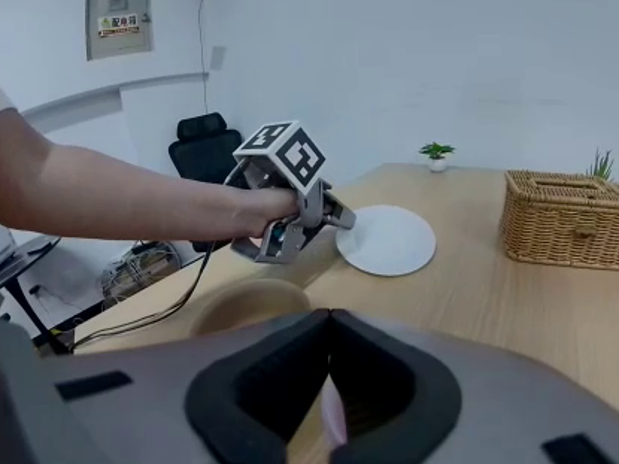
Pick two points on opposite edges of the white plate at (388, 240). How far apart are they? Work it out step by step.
Real span ≈ 15.5 cm
Edges: (336, 240), (434, 240)
Apparent span = 434 - 336 = 98 px
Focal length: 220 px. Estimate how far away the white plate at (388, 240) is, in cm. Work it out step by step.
Depth = focal length * real span / apparent span = 220 * 15.5 / 98 = 34.8 cm
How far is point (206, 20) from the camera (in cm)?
131.9
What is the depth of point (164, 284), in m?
0.318
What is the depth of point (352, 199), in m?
0.566
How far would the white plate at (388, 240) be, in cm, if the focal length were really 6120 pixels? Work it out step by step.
Depth = focal length * real span / apparent span = 6120 * 15.5 / 98 = 968.0 cm
